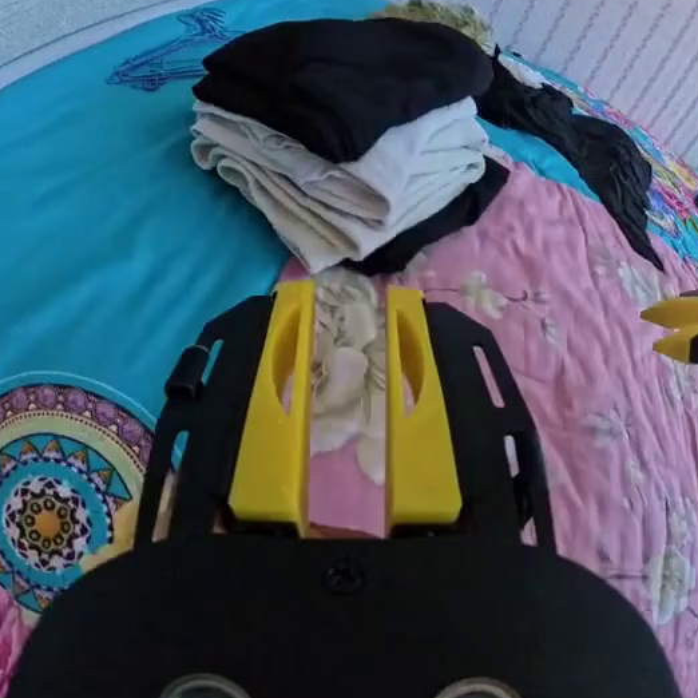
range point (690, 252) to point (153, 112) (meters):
1.21
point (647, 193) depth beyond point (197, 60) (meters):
0.29
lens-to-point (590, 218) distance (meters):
0.57
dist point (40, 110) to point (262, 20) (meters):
0.59
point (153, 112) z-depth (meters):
0.41
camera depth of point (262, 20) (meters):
0.65
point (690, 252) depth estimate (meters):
0.71
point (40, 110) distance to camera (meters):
0.34
